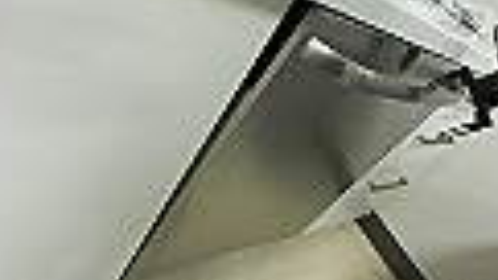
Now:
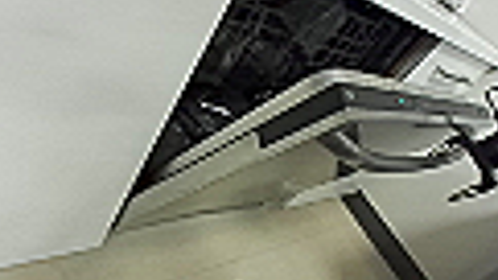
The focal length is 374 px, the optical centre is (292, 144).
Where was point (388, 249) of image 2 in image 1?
[405, 273]
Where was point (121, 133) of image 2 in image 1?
[139, 186]
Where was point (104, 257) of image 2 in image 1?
out of view
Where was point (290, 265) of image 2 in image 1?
out of view
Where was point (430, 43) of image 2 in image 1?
hidden
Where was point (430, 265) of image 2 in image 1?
out of view
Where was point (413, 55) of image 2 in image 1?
hidden
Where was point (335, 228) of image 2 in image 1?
[349, 251]
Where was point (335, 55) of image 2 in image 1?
hidden
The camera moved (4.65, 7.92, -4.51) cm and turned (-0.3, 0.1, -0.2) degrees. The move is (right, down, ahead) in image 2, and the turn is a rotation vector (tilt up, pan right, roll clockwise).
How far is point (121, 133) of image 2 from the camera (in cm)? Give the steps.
In image 1: (139, 186)
Lens distortion: small
Corrected for the turn = (139, 186) rotated by (0.3, -0.1, 0.2) degrees = (138, 184)
Parallax in y = 184 - 133 = 51 px
Pixels from centre = 184 - 144 = 40 px
Depth = (focal length · move down - pixels from centre · move ahead) / parallax = (374 · 7.92 - 40 · (-4.51)) / 51 = (2962.08 - (-180.4)) / 51 = 3142.48 / 51 = 61.6 cm
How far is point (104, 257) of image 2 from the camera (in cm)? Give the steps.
In image 1: out of view, so can't triangulate
Depth by eye ≈ 96.3 cm
